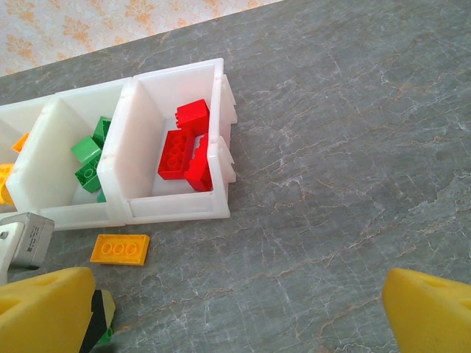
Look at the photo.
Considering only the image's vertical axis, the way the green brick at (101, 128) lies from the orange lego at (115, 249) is up.
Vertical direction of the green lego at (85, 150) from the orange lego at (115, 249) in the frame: up
